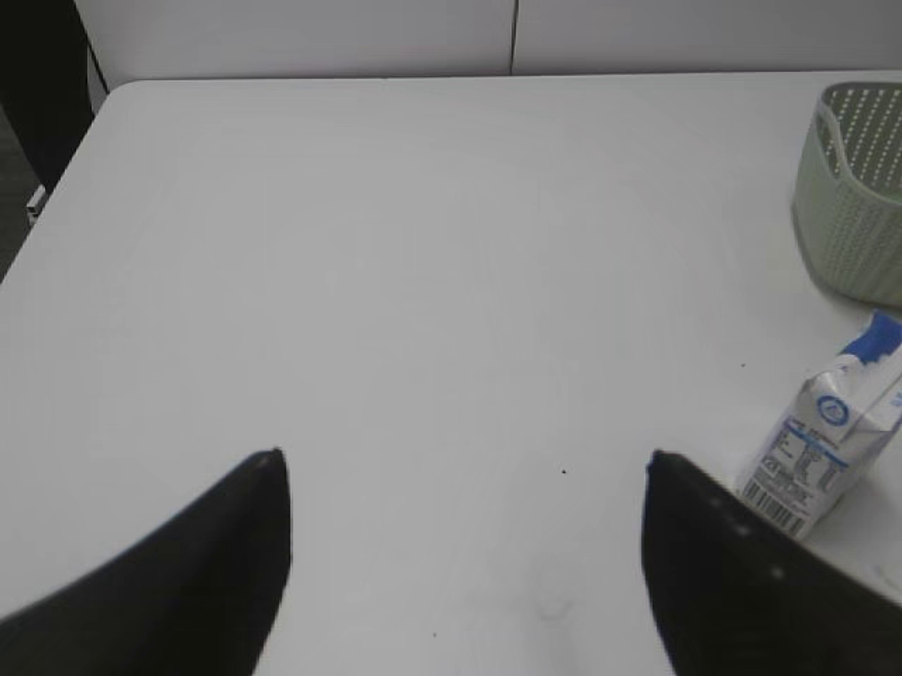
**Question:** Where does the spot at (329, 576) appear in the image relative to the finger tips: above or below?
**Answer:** below

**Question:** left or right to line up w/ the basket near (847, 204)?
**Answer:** right

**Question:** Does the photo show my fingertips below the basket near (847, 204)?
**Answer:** yes

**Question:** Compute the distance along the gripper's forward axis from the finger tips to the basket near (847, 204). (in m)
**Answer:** ~0.357m

